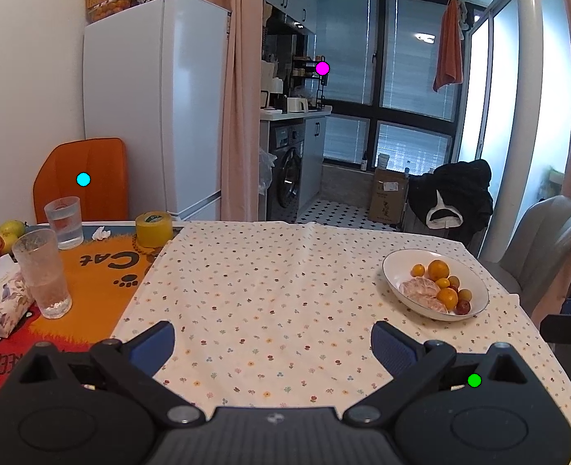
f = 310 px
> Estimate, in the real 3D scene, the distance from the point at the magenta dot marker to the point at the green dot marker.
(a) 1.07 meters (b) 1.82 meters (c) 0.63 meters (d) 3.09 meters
d
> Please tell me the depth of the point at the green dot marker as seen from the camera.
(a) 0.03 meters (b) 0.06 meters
b
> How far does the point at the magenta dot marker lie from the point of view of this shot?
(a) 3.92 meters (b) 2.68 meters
b
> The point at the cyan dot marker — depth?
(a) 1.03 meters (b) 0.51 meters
a
